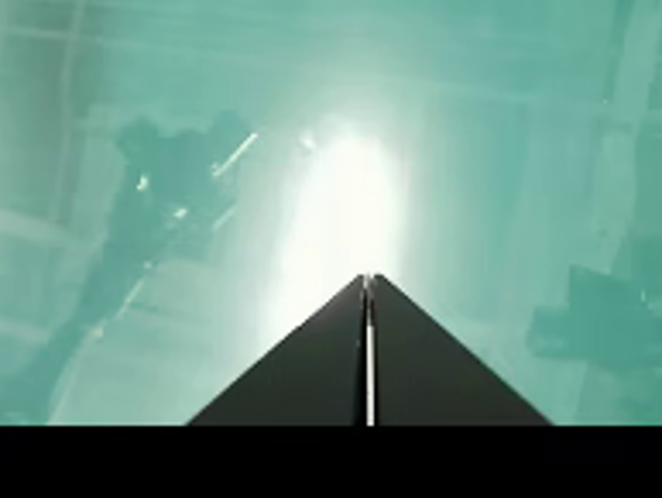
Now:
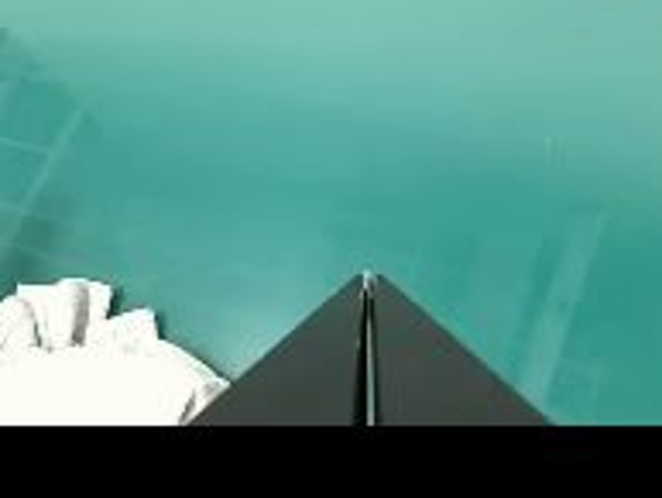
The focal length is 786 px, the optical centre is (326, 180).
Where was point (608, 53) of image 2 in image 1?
out of view
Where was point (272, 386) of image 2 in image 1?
on the gripper
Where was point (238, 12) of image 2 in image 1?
out of view
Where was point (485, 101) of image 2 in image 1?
out of view
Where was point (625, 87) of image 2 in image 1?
out of view
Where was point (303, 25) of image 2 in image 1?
out of view
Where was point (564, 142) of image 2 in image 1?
out of view
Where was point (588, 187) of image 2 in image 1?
out of view
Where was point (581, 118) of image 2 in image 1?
out of view
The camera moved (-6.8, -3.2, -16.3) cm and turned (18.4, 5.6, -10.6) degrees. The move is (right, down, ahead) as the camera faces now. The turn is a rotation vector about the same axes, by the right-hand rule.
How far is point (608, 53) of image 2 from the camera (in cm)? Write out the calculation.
Match in image 1: out of view, so can't triangulate
Estimated depth ≈ 64.3 cm
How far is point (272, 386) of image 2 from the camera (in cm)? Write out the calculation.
Match in image 1: it moves with the camera, so can't triangulate
Estimated depth ≈ 11.5 cm
